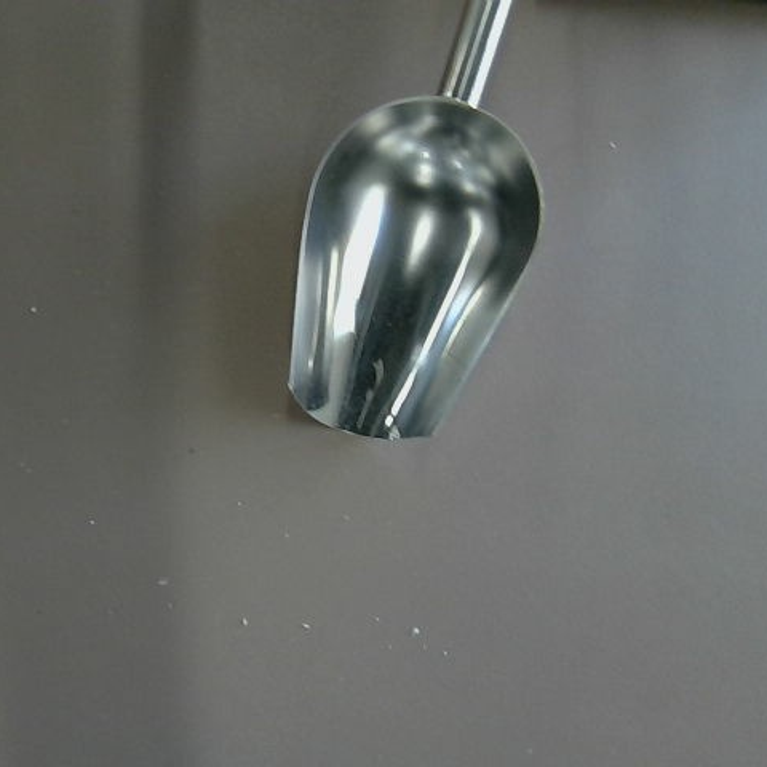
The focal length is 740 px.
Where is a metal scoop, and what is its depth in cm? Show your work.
Position in the image: (424, 198)
Edge pixels: (310, 196), (536, 234)
Apparent size = √((536 − 310)² + (234 − 196)²) = 229 px
Physical size ≈ 9.6 cm
Distance from the camera = focal length × physical size ÷ apparent size = 740 × 9.6 ÷ 229 = 31.0 cm
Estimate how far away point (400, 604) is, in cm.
35.0
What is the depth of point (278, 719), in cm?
35.0
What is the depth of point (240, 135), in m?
0.342
